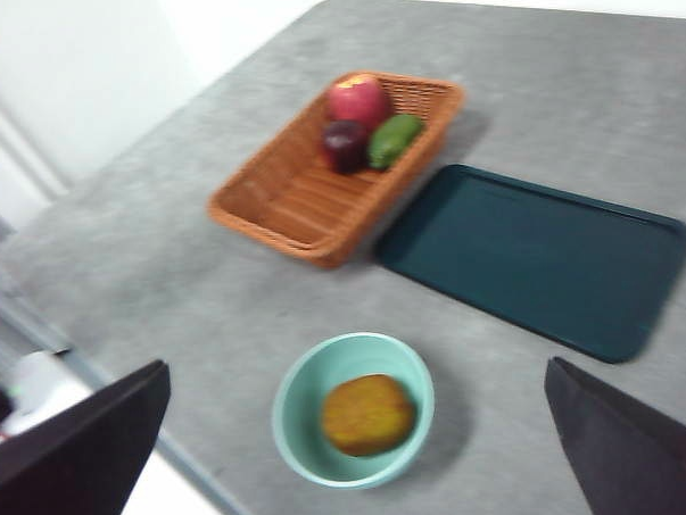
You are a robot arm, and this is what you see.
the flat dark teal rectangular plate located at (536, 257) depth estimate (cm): 48.1
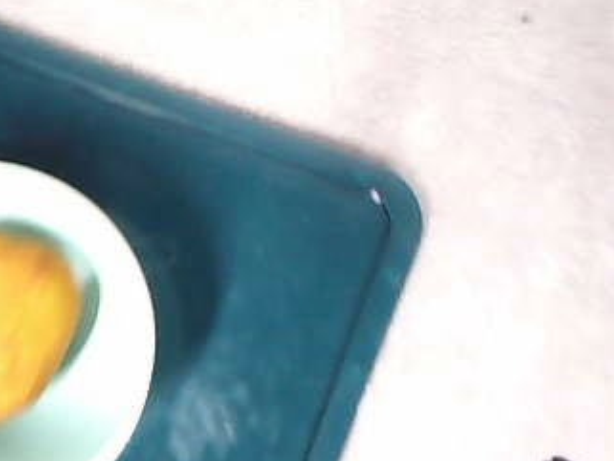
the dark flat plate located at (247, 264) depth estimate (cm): 33.8
